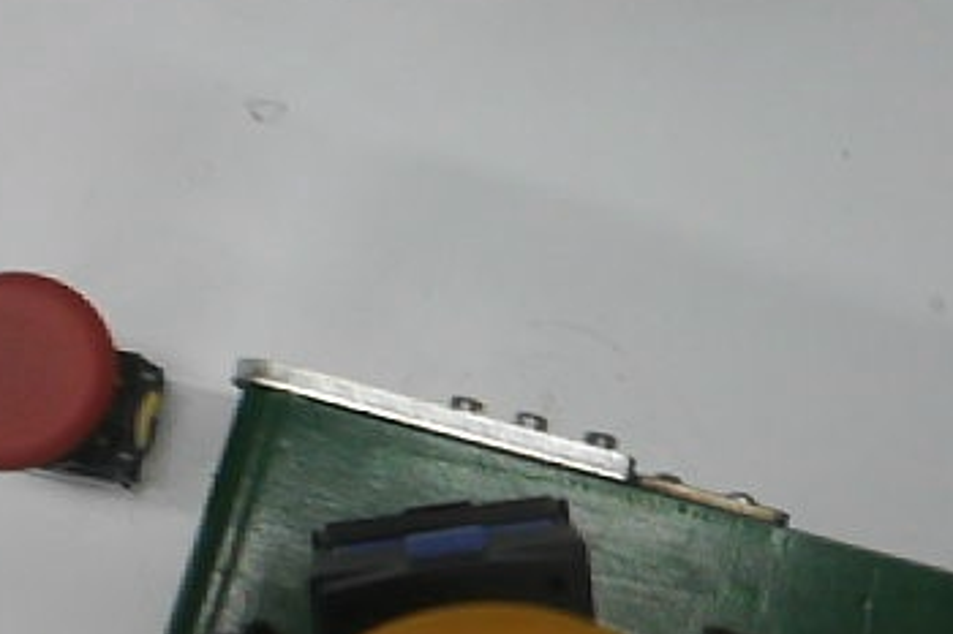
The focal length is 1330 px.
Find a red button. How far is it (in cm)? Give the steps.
Location: (12, 360)
Endpoints: (10, 273), (10, 469)
Span in pixels = 469 − 273 = 196 px
Physical span ≈ 3.7 cm
Depth = focal length × physical span / span in pixels = 1330 × 3.7 / 196 = 25.1 cm
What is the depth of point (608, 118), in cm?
34.6
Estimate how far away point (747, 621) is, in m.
0.260
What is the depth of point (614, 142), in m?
0.345
